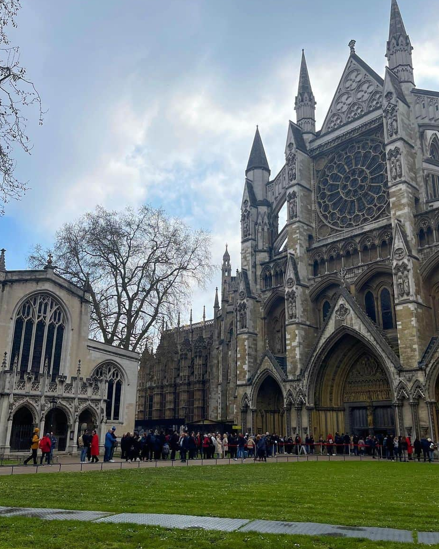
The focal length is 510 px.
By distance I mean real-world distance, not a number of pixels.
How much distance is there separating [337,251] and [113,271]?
15.6 metres

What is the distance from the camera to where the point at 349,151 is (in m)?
36.9

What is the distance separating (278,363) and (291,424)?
14.1 ft

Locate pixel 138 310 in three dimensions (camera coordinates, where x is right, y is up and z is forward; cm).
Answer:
(-552, -247, 3496)

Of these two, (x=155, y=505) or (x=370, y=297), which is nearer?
(x=155, y=505)

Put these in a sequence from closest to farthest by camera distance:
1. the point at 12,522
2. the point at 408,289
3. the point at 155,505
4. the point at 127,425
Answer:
the point at 12,522 < the point at 155,505 < the point at 408,289 < the point at 127,425

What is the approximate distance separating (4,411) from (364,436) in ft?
67.7

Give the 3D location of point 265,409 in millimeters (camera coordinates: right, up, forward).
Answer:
(3183, -9396, 35266)

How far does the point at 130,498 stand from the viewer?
951 centimetres

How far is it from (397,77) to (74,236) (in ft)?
80.8

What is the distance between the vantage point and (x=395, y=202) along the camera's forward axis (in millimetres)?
30348

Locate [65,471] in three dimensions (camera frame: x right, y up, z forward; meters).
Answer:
(-4.73, -6.08, 15.72)

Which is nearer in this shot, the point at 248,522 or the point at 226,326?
the point at 248,522

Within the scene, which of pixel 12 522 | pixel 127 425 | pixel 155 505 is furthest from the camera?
pixel 127 425

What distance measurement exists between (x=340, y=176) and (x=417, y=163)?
20.0ft

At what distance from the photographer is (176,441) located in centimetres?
2665

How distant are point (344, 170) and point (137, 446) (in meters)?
24.5

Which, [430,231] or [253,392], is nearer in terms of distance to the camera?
[430,231]

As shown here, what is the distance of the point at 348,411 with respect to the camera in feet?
105

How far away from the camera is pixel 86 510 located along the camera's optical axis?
8.10 m

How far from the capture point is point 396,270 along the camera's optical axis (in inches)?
1135

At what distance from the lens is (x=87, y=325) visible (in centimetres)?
3253

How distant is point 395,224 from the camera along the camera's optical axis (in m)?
29.7
